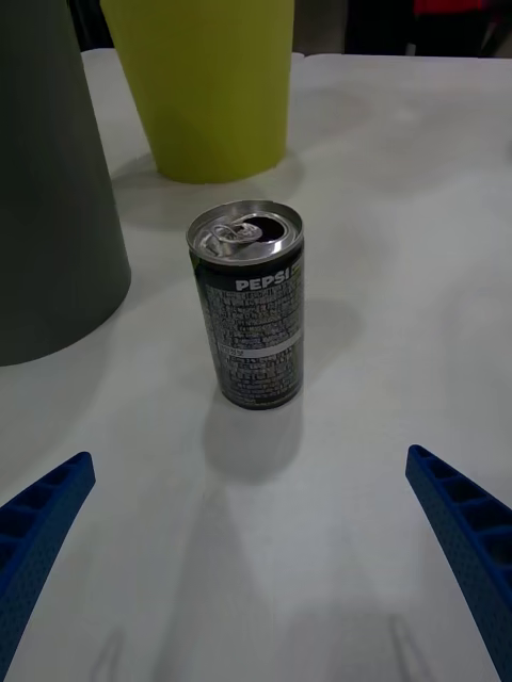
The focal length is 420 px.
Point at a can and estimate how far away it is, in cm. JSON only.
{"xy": [250, 273], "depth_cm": 17.2}
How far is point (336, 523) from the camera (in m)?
0.20
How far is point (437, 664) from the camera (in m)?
0.16
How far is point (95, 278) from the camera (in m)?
0.28
